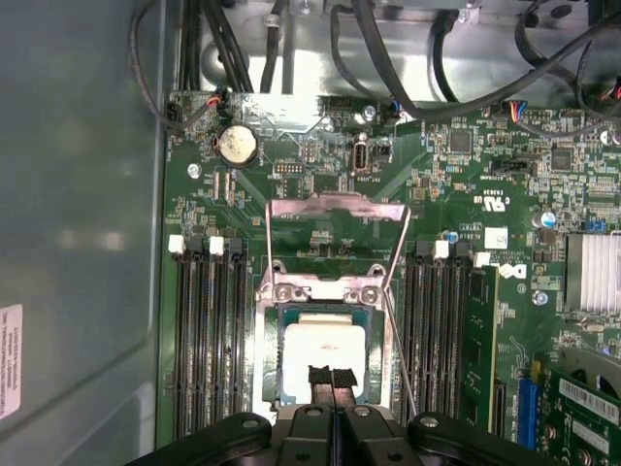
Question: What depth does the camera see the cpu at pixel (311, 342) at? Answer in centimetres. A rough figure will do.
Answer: 21 centimetres

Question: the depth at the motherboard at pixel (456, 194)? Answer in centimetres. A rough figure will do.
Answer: 22 centimetres

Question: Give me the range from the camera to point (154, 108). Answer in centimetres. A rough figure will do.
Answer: 18 centimetres

